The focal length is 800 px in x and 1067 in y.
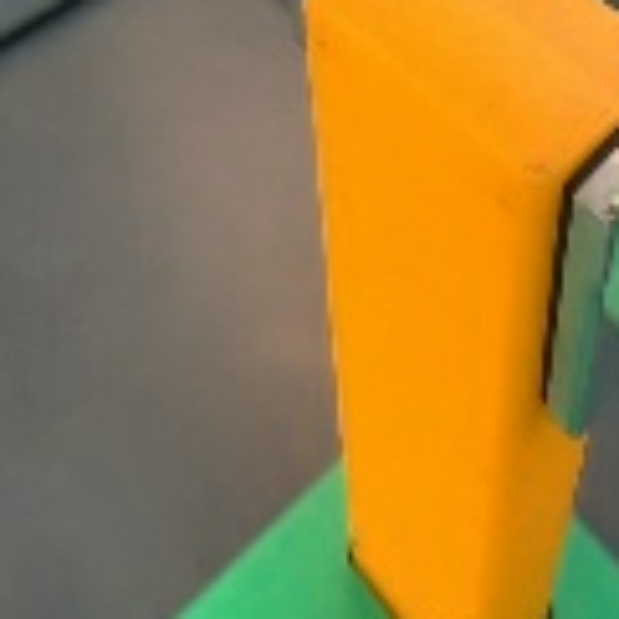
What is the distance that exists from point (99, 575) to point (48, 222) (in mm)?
136

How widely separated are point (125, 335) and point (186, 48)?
0.142 metres

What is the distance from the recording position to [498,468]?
13.8 centimetres

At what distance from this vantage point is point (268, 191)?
37.0cm

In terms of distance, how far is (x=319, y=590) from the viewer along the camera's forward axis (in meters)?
0.216

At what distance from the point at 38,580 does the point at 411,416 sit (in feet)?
0.573

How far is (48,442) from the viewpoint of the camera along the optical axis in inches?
12.07

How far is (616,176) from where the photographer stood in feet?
0.344

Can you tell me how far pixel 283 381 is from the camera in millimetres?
315

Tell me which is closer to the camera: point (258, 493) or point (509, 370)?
point (509, 370)

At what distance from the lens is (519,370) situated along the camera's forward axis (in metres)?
0.124

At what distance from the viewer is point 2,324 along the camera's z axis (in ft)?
1.107

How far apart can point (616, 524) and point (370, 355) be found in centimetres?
16.0

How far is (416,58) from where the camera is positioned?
117mm

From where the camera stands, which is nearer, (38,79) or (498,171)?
(498,171)

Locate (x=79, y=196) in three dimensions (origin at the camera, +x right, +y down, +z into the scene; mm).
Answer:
(-99, -36, 374)

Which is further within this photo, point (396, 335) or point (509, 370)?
point (396, 335)

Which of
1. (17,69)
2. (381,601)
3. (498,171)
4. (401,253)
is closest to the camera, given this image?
(498,171)

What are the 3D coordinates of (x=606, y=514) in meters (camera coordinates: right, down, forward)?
(0.108, 0.056, 0.276)

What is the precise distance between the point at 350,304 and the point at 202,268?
0.198 meters

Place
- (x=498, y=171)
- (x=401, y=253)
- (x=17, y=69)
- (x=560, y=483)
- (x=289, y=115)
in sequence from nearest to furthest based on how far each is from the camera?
1. (x=498, y=171)
2. (x=401, y=253)
3. (x=560, y=483)
4. (x=289, y=115)
5. (x=17, y=69)

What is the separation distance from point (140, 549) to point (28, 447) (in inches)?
2.20

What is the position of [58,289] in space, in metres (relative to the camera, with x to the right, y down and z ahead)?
(-0.101, -0.005, 0.346)
